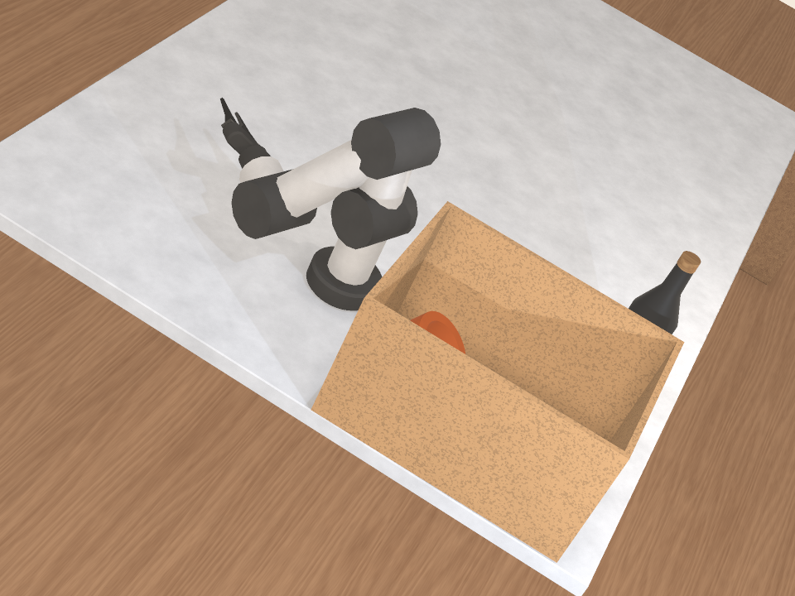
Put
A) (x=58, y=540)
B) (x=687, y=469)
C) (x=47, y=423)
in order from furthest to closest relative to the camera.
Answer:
(x=687, y=469)
(x=47, y=423)
(x=58, y=540)

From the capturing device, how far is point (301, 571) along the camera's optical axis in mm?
2988

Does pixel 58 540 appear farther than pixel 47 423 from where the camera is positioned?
No

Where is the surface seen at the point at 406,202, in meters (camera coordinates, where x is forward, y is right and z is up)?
(2.148, 0.013, 0.142)

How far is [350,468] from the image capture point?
10.677 ft

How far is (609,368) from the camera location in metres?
2.149

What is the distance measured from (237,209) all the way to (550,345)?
1.683 ft

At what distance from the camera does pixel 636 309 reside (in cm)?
215.7

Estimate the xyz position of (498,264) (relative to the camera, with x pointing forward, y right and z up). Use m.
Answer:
(2.137, 0.150, 0.049)

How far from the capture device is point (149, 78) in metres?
2.477

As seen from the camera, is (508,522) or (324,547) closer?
(508,522)

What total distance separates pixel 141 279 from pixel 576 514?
2.321 feet

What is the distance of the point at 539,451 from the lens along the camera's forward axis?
1902 millimetres

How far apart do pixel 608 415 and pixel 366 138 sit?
559 mm

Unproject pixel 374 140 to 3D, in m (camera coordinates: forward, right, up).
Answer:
(2.055, -0.032, 0.224)

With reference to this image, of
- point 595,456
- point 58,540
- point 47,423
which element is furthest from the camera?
point 47,423

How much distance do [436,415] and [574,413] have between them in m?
0.349

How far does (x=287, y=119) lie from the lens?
2.539m

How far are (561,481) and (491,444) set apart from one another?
0.339ft

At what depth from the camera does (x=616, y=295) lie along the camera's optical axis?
2509 mm

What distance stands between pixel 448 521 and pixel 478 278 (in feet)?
3.952

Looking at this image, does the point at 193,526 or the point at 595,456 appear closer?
the point at 595,456

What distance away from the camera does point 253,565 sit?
2954mm
